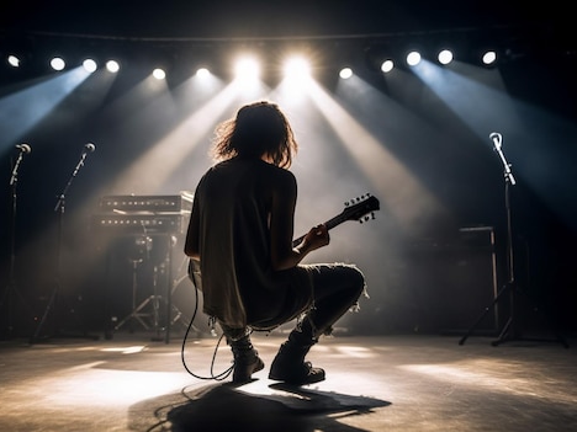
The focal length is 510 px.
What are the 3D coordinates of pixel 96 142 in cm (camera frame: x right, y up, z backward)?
(-301, 116, -786)

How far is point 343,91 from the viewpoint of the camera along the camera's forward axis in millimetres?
8251

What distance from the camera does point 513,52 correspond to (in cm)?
661

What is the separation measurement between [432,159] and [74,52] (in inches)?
215

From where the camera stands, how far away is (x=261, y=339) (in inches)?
237

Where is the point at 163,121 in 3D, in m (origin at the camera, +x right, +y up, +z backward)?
(-2.03, 1.54, -8.15)

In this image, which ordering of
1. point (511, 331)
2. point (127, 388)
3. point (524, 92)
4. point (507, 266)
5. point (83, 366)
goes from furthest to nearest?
1. point (524, 92)
2. point (507, 266)
3. point (511, 331)
4. point (83, 366)
5. point (127, 388)

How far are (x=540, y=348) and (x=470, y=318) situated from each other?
1717 mm

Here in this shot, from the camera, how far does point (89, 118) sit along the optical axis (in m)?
7.87

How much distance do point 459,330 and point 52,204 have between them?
595 centimetres

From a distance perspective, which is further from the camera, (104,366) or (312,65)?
(312,65)

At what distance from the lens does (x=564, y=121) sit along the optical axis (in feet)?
25.1

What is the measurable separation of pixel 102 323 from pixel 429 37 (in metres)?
5.94

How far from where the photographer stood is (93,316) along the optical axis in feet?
23.9

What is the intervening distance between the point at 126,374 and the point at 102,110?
18.9 feet

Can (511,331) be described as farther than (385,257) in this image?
No

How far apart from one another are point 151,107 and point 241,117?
5894 mm

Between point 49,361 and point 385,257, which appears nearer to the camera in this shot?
point 49,361

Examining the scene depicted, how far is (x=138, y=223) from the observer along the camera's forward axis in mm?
5648

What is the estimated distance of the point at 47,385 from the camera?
9.28 feet

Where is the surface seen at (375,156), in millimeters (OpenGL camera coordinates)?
(1394, 953, -8285)

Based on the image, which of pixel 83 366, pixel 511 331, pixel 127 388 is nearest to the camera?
pixel 127 388

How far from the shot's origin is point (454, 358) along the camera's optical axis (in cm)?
414
